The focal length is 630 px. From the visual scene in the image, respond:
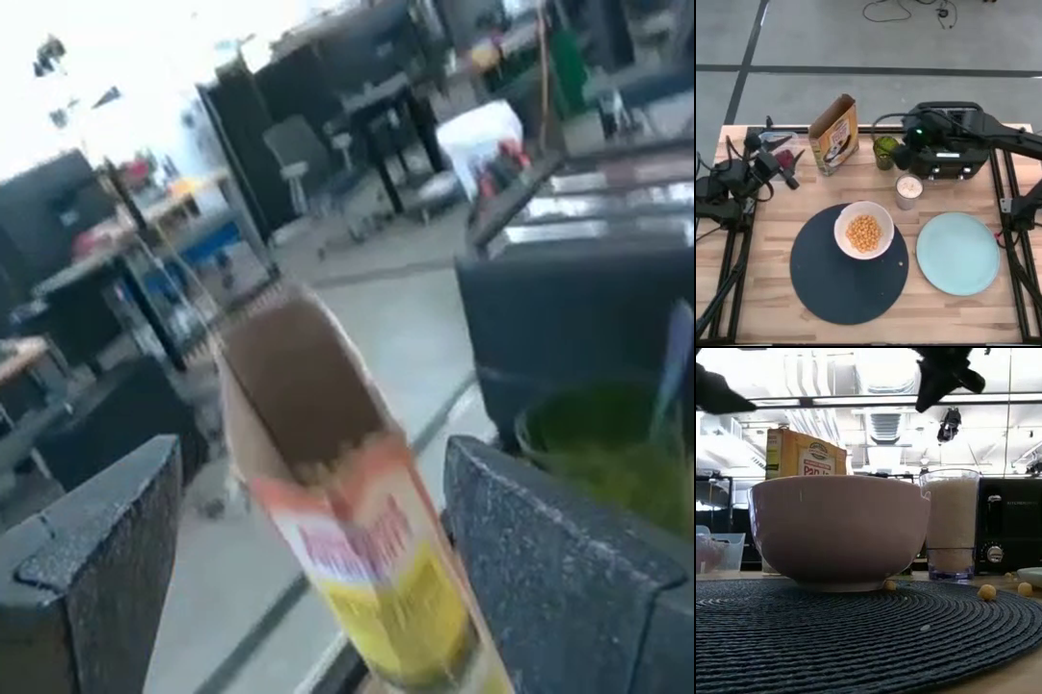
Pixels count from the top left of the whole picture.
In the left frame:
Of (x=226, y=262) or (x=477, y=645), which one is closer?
(x=477, y=645)

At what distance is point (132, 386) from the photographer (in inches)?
101.37

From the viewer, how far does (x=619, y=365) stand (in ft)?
1.526

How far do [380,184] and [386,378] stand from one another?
10.133ft

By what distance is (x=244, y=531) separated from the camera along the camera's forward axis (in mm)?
2287

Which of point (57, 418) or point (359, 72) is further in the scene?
point (359, 72)

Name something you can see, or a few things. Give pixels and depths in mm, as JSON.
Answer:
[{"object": "thin bluish handle", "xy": [678, 357], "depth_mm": 379}]

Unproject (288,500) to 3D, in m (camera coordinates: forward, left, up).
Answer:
(0.166, 0.016, -0.041)

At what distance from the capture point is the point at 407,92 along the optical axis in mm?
5111

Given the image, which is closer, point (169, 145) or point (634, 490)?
point (634, 490)

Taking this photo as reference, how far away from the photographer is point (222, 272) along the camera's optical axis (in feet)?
17.212

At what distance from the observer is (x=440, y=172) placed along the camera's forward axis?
5204mm

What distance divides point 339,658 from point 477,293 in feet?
0.947

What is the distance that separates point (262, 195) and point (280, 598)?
4.096m

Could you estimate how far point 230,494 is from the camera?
8.415 feet

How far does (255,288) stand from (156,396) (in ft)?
8.456

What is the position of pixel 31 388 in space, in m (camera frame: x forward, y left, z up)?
(2.795, 1.502, -0.197)

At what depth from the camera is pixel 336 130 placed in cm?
533.1
